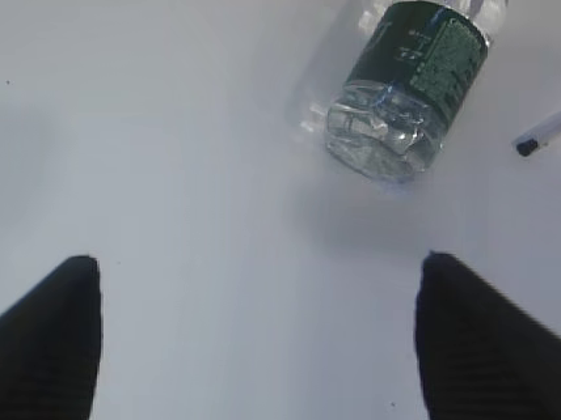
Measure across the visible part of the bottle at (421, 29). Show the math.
Actual span ≈ 5.7 cm
Edge pixels: (387, 9), (481, 64)
Span in pixels = √((481 - 387)² + (64 - 9)²) = 109 px
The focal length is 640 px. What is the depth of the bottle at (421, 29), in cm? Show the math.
Distance = focal length × actual span / span in pixels = 640 × 5.7 / 109 = 33.5 cm
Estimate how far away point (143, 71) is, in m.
0.368
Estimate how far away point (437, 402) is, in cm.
10.9
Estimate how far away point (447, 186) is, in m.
0.367
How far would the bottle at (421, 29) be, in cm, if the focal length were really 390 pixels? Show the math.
Distance = focal length × actual span / span in pixels = 390 × 5.7 / 109 = 20.4 cm
